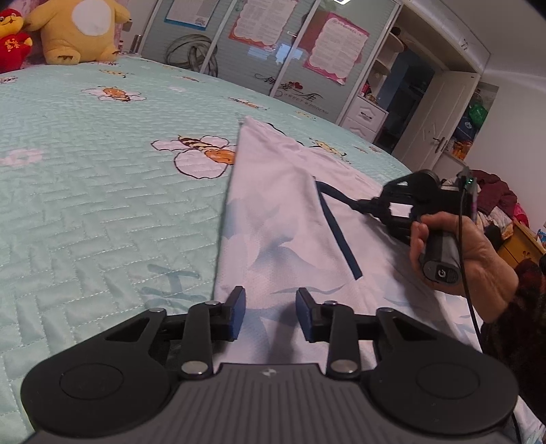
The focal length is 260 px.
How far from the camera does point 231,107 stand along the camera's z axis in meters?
0.633

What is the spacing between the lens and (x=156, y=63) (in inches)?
41.54

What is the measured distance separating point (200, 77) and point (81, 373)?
3.958ft

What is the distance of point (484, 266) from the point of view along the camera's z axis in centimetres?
17.1

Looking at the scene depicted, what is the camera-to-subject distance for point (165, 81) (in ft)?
2.164

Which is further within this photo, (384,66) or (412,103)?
(412,103)

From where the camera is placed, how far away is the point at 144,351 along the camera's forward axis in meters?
0.062

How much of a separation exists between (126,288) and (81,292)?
0.028 meters

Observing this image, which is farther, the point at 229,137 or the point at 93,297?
the point at 229,137

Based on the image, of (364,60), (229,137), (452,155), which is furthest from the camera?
(452,155)

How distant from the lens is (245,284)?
15.6 cm

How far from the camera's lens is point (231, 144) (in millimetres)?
379

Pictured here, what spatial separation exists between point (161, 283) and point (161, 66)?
132.2 centimetres

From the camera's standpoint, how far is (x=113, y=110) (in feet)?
1.058

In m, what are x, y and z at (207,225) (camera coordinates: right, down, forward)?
(-0.049, -0.004, 0.200)

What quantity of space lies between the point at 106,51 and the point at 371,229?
1.206 m

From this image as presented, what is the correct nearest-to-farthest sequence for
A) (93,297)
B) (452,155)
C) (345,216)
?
1. (93,297)
2. (345,216)
3. (452,155)

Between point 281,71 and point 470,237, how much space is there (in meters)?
2.227

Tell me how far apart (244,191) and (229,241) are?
0.081m

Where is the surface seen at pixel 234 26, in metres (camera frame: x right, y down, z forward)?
(-0.298, -1.775, 1.647)

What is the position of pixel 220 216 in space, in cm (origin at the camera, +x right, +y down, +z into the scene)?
(-4.2, -1.3, 21.8)

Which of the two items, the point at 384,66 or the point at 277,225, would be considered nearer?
the point at 277,225

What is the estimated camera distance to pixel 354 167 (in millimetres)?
631
